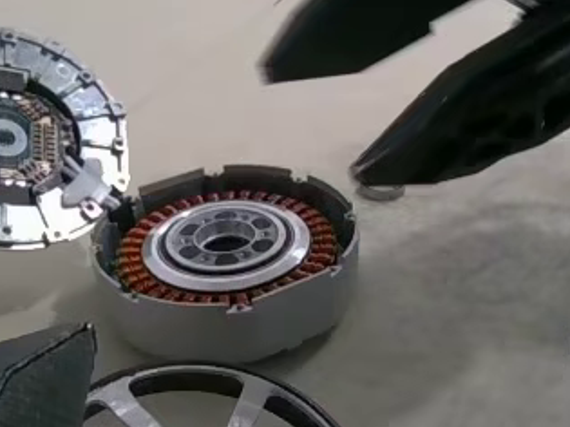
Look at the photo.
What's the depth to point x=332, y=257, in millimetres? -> 204
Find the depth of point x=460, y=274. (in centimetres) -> 22.9
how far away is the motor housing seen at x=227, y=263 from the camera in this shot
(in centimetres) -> 20.2
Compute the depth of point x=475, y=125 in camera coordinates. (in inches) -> 6.2
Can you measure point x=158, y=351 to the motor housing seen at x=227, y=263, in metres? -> 0.031
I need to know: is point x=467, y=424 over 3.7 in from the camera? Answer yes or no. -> Yes.
